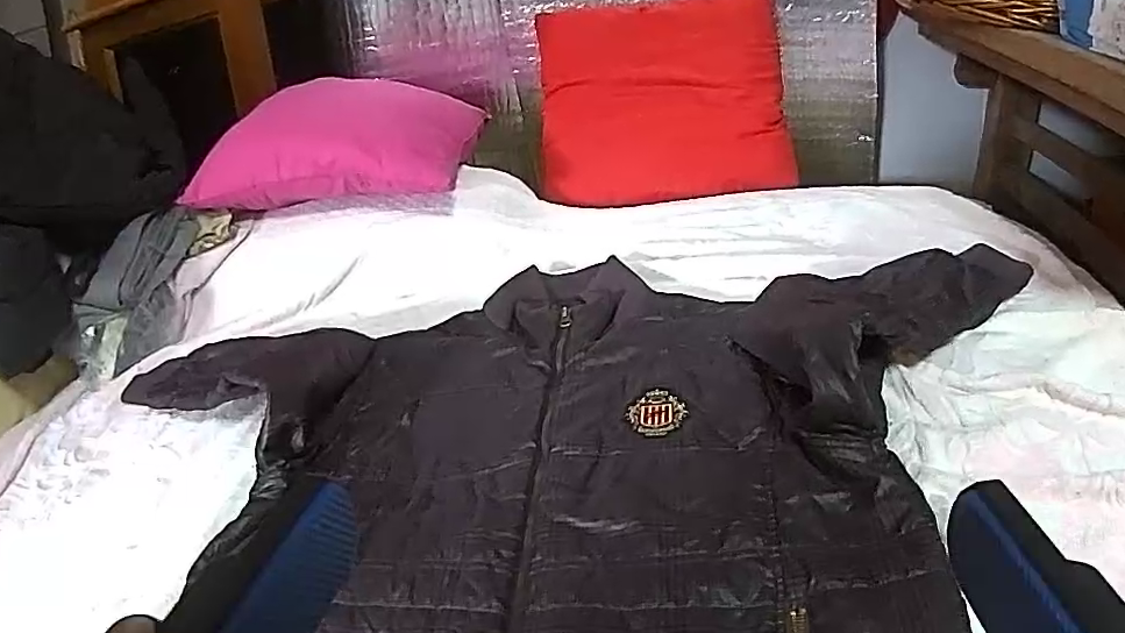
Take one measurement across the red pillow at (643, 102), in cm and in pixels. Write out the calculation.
Actual size ≈ 39.4 cm
Edge pixels: (542, 116), (781, 84)
Apparent size = sqrt((781 - 542)^2 + (116 - 84)^2) = 241 px
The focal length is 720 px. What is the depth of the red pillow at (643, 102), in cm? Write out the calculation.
Distance = focal length * actual size / apparent size = 720 * 39.4 / 241 = 117.7 cm
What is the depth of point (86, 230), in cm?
72.1
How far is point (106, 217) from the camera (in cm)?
74.0
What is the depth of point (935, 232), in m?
0.839
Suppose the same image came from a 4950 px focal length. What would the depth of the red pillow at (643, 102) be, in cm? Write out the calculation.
Distance = focal length * actual size / apparent size = 4950 * 39.4 / 241 = 809.3 cm
